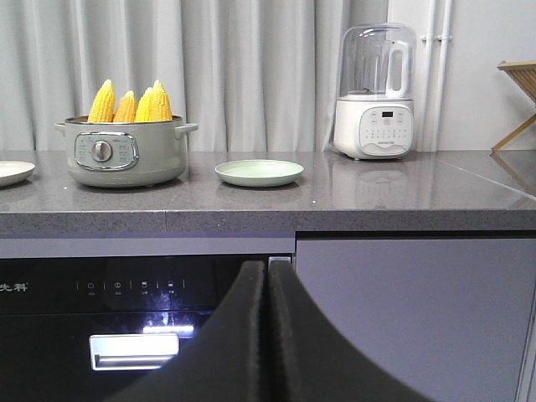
**Question:** What length does the white blender have?
[1] 0.897 m
[2] 0.356 m
[3] 1.424 m
[4] 0.565 m
**Answer:** 2

**Question:** Tell me how far it is between the pale green plate at (248, 177) and the pot at (109, 154).
[1] 0.535 m
[2] 0.064 m
[3] 0.264 m
[4] 0.130 m
**Answer:** 3

**Question:** If I'm looking through this camera, how far away is the pale green plate at (248, 177)?
[1] 0.552 m
[2] 0.827 m
[3] 1.240 m
[4] 0.368 m
**Answer:** 2

**Question:** Estimate the camera's range to the white blender.
[1] 1.106 m
[2] 1.994 m
**Answer:** 1

**Question:** Need the farther of the wooden rack and the pot from the camera.
[1] the wooden rack
[2] the pot
**Answer:** 1

